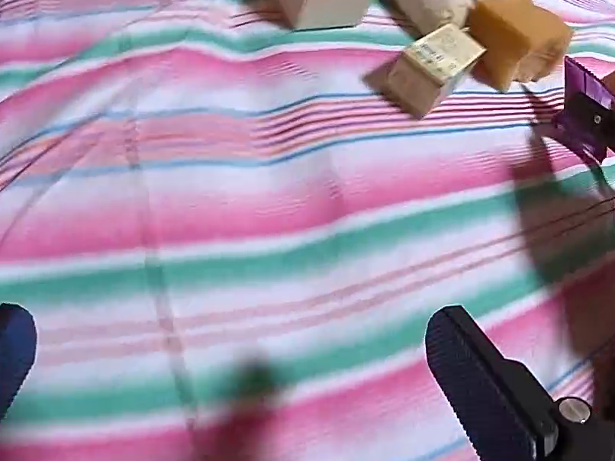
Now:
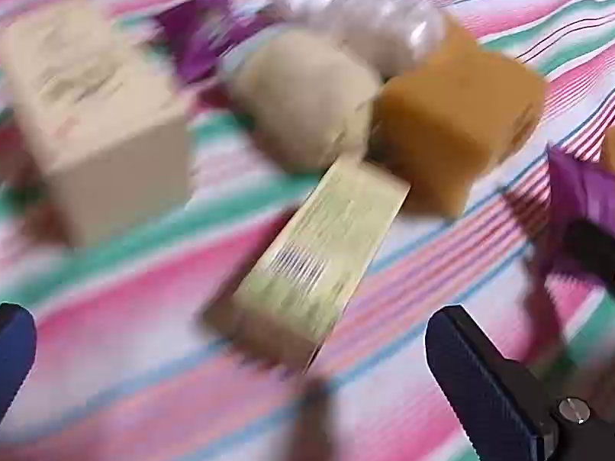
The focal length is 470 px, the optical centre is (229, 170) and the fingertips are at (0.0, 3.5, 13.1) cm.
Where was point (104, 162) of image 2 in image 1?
out of view
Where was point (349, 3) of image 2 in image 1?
out of view
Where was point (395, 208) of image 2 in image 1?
[478, 53]
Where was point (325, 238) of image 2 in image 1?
[444, 46]
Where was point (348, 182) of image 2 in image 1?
[455, 32]
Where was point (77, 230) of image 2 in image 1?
[295, 16]
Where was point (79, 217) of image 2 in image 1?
[308, 3]
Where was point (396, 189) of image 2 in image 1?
[478, 46]
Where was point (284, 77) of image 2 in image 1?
out of view
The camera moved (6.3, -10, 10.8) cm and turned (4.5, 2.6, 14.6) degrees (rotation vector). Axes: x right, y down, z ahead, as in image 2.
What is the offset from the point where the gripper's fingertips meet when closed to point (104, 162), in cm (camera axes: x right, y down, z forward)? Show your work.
Match in image 1: out of view, so can't triangulate
Estimated depth ≈ 14.6 cm
Right of the camera = (x - centre x) × depth / focal length = (104 - 229) × 14.6 / 470 = -3.9 cm
Down from the camera = (y - centre y) × depth / focal length = (162 - 170) × 14.6 / 470 = -0.2 cm
Offset = (right, down, depth) - fingertips = (-3.9, -0.2, 14.6) - (0.0, 3.5, 13.1) = (-3.9, -3.7, 1.5) cm
Is that point where the fingertips would close? no
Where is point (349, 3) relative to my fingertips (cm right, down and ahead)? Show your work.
Match in image 1: out of view, so can't triangulate
Estimated depth ≈ 21.6 cm
Right of the camera ≈ 5.9 cm
Down from the camera ≈ -8.3 cm
Offset = (right, down, depth) - fingertips = (5.9, -8.3, 21.6) - (0.0, 3.5, 13.1) = (5.9, -11.8, 8.5) cm
Is that point where the fingertips would close? no
